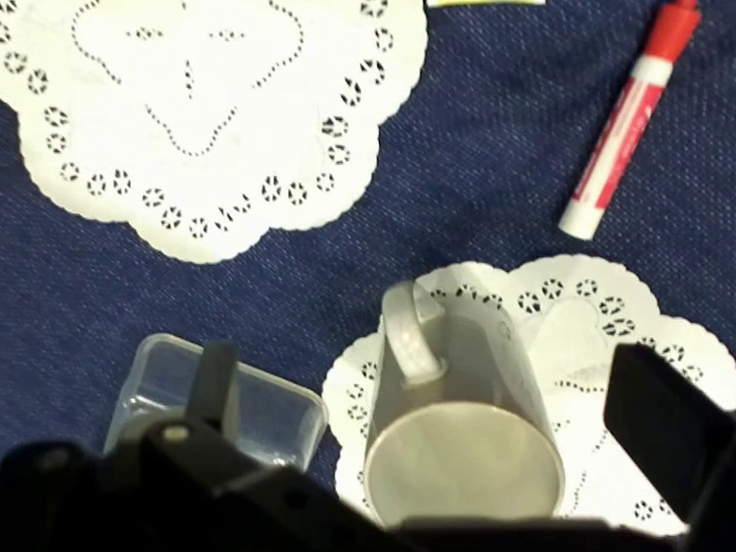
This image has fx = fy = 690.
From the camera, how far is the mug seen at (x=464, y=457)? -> 29.3cm
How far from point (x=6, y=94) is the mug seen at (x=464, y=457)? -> 31.1cm
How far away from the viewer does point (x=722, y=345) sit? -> 40.8cm
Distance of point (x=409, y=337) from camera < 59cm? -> yes
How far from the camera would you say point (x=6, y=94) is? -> 36.8cm
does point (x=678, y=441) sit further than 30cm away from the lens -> no
